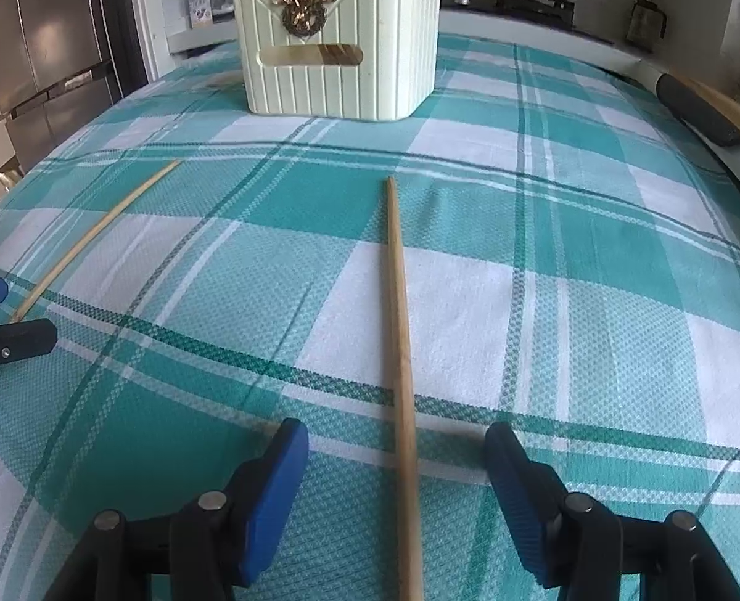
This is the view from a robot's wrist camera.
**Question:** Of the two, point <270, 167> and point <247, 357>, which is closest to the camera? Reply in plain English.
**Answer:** Looking at point <270, 167> and point <247, 357>, the camera sits closer to point <247, 357>.

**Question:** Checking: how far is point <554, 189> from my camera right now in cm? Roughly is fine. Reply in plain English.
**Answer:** By my estimate, point <554, 189> is 22 cm from the camera.

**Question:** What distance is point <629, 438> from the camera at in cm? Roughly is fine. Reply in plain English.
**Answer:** Seen from the camera, point <629, 438> lies at a depth of 11 cm.

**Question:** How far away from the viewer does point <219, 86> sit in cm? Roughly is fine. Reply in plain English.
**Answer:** In camera coordinates, point <219, 86> has a depth of 41 cm.

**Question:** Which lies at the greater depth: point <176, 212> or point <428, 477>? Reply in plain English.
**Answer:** Of point <176, 212> and point <428, 477>, the one sitting further away is point <176, 212>.

